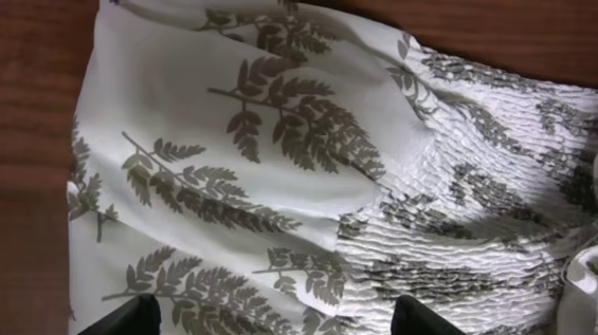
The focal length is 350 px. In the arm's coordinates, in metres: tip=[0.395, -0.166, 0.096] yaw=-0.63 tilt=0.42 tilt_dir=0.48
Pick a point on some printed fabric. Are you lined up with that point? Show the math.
Printed fabric: at (279, 159)
Where the gripper would land: (239, 244)
Offset right in the image ~ 0.017 m
Offset up in the image ~ 0.043 m
Image right, in the arm's axes = (cos(yaw), sin(yaw)) = (cos(-0.63), sin(-0.63)) = (0.808, -0.589)
Image up, in the arm's axes = (-sin(yaw), cos(yaw)) = (0.589, 0.808)
Move = offset right * image right + offset up * image up = 0.017 * (0.808, -0.589) + 0.043 * (0.589, 0.808) = (0.039, 0.025) m
Goal = tip + move = (0.395, -0.166) + (0.039, 0.025) = (0.434, -0.141) m
Distance to move = sqrt(0.039**2 + 0.025**2) = 0.046 m
Lined up (within 0.02 m)? 0.046 >= 0.02, so no
